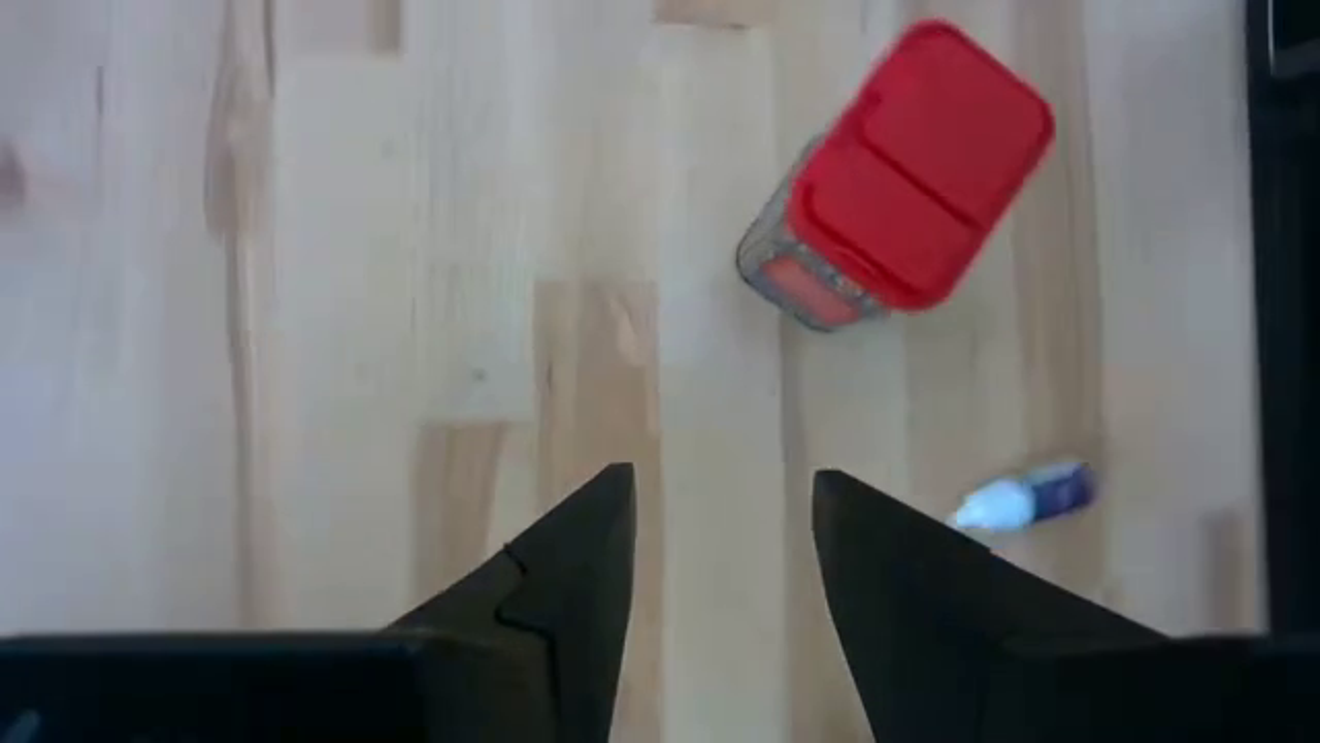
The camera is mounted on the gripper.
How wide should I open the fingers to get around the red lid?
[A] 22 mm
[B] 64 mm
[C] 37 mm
[B]
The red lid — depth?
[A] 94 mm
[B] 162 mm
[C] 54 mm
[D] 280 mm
[B]
